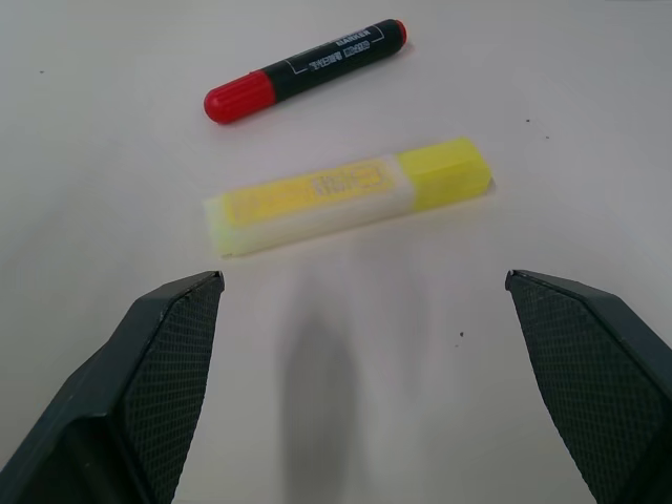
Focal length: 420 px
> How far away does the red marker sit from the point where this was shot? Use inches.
7.6 in
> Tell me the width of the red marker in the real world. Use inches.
0.6 in
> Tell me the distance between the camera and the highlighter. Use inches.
6.0 in
